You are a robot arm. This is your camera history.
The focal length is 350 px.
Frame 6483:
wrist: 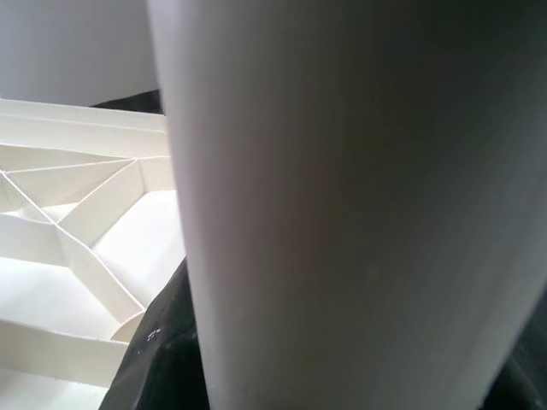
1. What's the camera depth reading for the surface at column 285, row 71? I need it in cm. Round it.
About 4 cm.
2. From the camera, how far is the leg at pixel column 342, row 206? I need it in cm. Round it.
About 5 cm.
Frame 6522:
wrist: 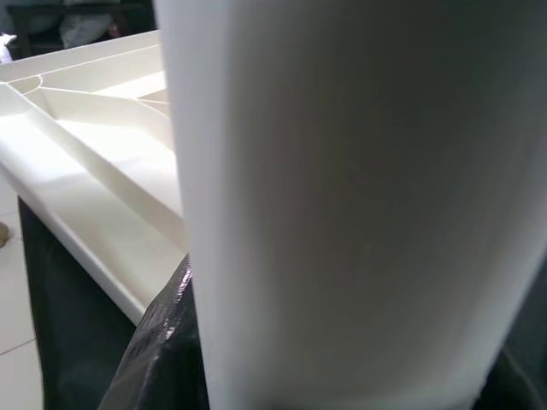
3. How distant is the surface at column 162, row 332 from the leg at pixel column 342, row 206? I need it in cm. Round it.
About 4 cm.
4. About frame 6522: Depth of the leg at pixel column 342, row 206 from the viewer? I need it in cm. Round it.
About 5 cm.
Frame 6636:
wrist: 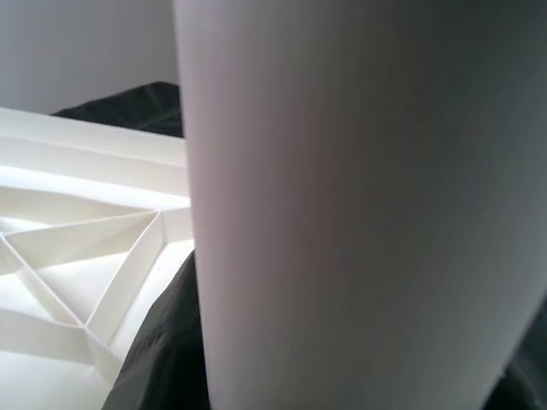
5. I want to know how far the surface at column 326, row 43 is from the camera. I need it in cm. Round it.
About 4 cm.
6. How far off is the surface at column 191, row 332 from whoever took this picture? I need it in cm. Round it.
About 6 cm.
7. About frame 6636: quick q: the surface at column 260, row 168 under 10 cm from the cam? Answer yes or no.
Yes.
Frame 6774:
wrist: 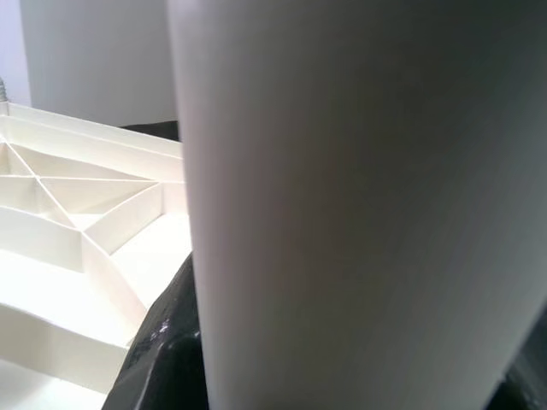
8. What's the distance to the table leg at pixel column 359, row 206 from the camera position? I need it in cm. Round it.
About 5 cm.
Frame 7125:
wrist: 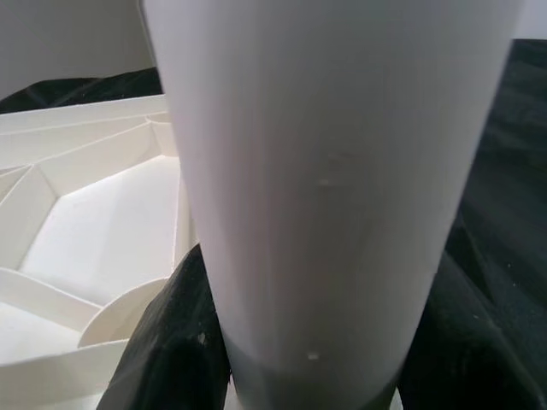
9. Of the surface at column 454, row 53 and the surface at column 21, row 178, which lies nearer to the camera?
The surface at column 454, row 53.
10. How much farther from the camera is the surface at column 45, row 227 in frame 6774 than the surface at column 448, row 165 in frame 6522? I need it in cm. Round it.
15 cm.
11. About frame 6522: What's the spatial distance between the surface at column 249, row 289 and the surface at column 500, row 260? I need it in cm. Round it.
About 4 cm.
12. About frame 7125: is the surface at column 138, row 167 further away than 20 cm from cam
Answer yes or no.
Yes.
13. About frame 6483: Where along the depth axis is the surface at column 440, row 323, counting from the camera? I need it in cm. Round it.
About 5 cm.
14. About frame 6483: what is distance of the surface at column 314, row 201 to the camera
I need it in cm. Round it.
About 5 cm.
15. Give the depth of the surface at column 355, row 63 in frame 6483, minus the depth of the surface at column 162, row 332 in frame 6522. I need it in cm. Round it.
-2 cm.
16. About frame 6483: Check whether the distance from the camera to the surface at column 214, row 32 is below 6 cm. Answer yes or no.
Yes.
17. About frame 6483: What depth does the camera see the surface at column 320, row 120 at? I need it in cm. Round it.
About 4 cm.
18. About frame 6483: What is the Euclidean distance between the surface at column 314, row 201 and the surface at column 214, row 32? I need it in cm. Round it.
About 2 cm.
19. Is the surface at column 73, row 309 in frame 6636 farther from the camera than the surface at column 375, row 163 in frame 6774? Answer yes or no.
Yes.
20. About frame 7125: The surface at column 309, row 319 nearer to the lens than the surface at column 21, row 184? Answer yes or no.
Yes.
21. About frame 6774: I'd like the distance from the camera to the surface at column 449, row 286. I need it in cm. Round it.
About 5 cm.
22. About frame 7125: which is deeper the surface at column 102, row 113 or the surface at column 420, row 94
The surface at column 102, row 113.
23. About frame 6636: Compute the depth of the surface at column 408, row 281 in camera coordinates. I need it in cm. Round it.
About 5 cm.
